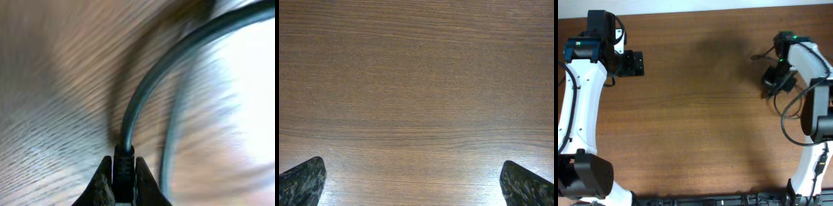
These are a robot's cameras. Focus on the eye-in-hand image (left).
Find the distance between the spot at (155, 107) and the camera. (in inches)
3.4 inches.
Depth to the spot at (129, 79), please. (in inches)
Approximately 3.0 inches.
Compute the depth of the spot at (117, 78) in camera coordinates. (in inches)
Estimated at 3.0 inches.
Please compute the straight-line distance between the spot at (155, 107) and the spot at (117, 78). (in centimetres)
2.3 centimetres
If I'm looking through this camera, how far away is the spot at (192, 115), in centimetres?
9.1 centimetres, roughly.
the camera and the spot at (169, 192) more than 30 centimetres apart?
No.
